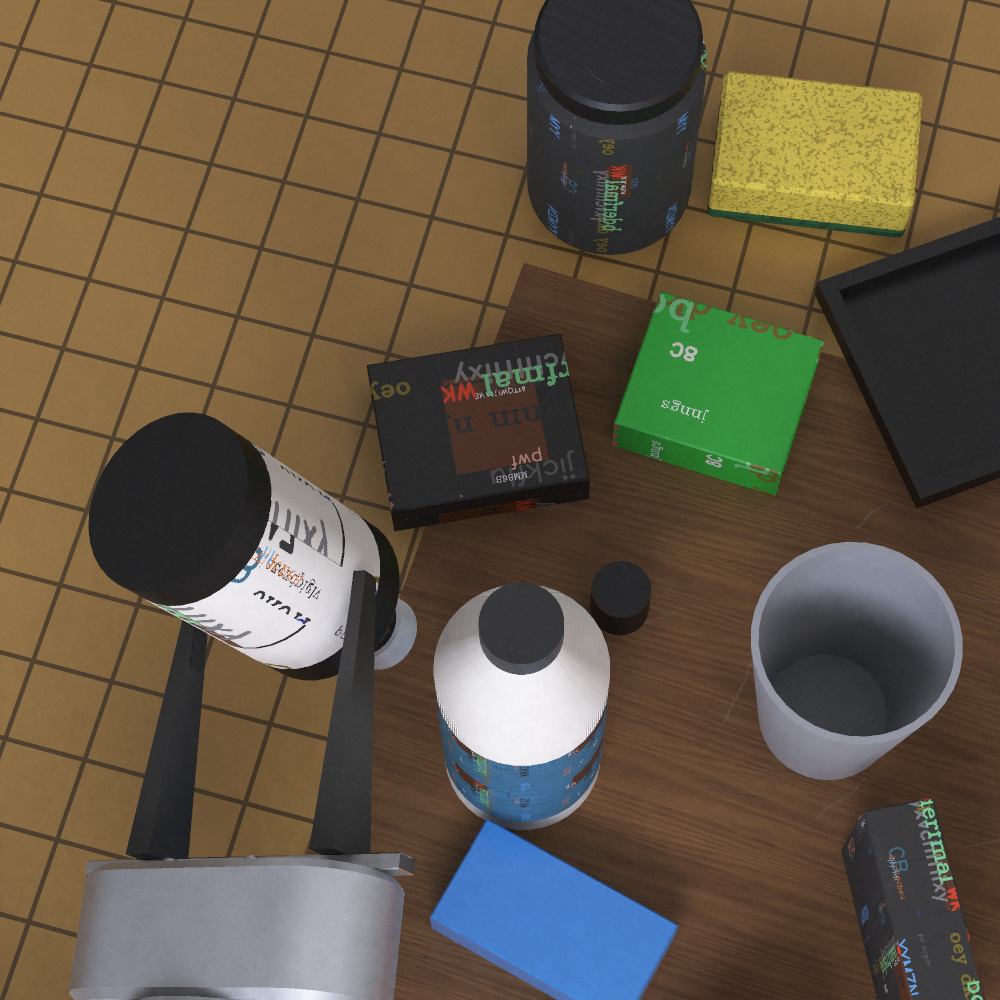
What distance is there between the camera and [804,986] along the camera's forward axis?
969 mm

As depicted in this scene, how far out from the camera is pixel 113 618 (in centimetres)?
102.8

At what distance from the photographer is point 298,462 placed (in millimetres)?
1053

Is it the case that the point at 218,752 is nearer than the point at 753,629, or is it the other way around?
the point at 753,629

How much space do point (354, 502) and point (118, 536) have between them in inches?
8.61

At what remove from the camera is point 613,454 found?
3.451 feet

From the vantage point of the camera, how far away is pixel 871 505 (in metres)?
1.04

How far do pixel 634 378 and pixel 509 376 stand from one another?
54mm

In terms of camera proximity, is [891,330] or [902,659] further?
[891,330]

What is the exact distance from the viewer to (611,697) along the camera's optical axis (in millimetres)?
1013

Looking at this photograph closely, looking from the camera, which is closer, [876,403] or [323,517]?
[323,517]

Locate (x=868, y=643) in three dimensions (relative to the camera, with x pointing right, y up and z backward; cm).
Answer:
(15.2, -5.9, -99.2)

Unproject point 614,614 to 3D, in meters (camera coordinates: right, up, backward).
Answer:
(0.048, -0.048, -1.000)

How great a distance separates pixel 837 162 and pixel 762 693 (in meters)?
0.27

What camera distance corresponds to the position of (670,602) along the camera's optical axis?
1.03 meters

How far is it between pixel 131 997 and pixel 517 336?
1.217ft

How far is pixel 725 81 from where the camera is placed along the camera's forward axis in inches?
42.54
